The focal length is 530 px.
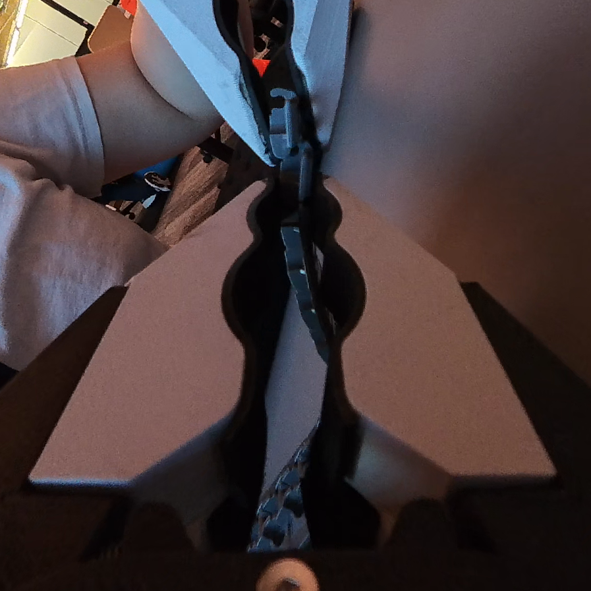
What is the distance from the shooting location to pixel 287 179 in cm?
13.0

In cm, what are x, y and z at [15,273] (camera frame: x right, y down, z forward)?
(-18.6, -2.0, 35.6)

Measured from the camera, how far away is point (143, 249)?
421mm

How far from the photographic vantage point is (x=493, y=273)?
0.154 m

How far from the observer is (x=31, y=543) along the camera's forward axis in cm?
6.2

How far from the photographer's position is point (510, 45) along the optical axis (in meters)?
0.185

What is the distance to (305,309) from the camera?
0.137m

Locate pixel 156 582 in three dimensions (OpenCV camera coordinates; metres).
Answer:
(-0.013, 0.026, 0.056)

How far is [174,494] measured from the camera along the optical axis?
71mm

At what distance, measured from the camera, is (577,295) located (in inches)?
5.07

